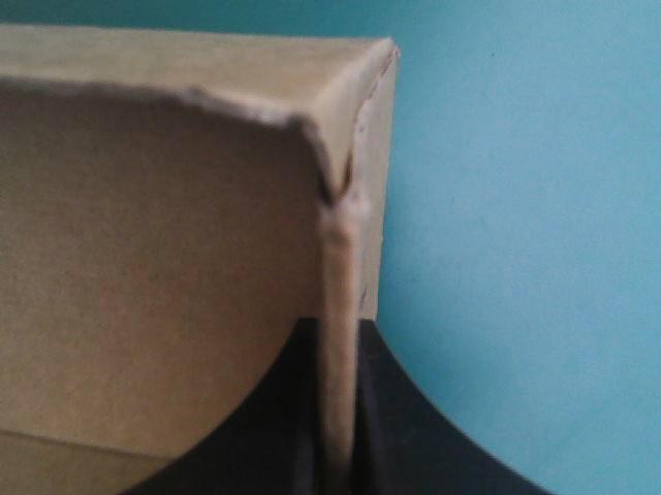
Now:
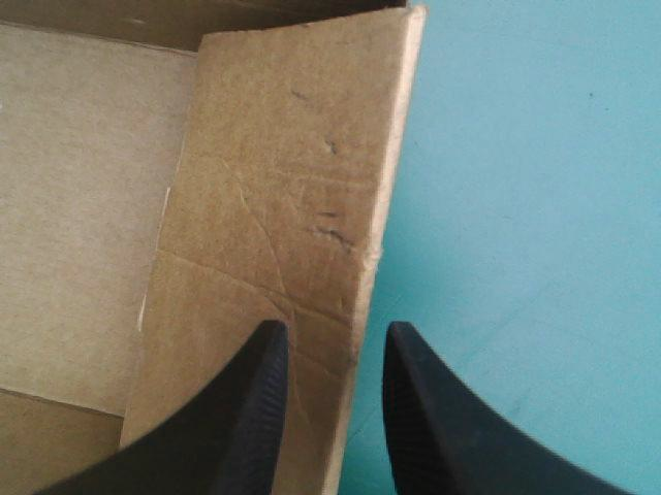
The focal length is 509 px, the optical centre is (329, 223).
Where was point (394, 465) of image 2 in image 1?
on the gripper
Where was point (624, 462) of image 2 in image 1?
out of view
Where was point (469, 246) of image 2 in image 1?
[544, 304]
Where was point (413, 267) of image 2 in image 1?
[482, 323]
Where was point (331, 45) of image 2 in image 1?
moved
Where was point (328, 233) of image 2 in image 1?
moved
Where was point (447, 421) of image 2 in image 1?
on the gripper
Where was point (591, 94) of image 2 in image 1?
out of view
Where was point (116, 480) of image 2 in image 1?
on the gripper
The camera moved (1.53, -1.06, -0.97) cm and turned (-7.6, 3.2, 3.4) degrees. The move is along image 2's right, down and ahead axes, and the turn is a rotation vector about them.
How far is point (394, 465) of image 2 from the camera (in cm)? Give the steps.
Match in image 1: it moves with the camera, so can't triangulate
Depth ≈ 10.7 cm
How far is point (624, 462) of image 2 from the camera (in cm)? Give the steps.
Match in image 1: out of view, so can't triangulate
Depth ≈ 22.9 cm
